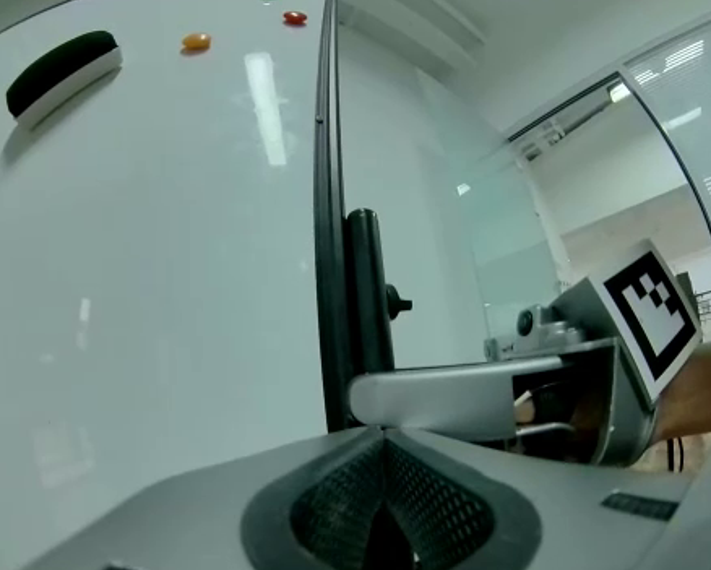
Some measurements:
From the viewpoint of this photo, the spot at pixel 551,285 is 93 cm away.
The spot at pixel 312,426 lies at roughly 58 cm from the camera.
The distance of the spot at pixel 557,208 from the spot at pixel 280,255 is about 298 cm.
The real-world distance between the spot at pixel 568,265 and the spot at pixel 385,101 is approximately 248 cm.
